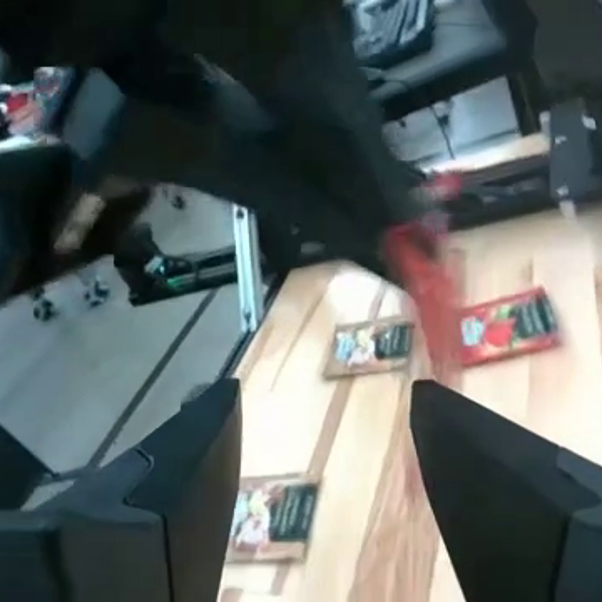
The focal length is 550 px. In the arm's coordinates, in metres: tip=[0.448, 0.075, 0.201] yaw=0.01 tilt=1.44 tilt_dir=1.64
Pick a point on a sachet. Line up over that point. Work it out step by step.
Sachet: pixel (418, 253)
Spot straight below the gripper: below the picture
Error right in the picture ≈ 0.028 m
Error up in the picture ≈ 0.022 m
Picture right, in the arm's axes = (cos(yaw), sin(yaw)) = (cos(0.01), sin(0.01)) = (1.000, 0.010)
Picture up, in the arm's axes = (-sin(yaw), cos(yaw)) = (-0.010, 1.000)
Move = error right * picture right + error up * picture up = 0.028 * (1.000, 0.010) + 0.022 * (-0.010, 1.000) = (0.028, 0.022) m
Goal = tip + move = (0.448, 0.075) + (0.028, 0.022) = (0.476, 0.097) m
Distance to move = sqrt(0.028^2 + 0.022^2) = 0.036 m
Lined up before the move (within 0.02 m)? 0.036 >= 0.02, so no
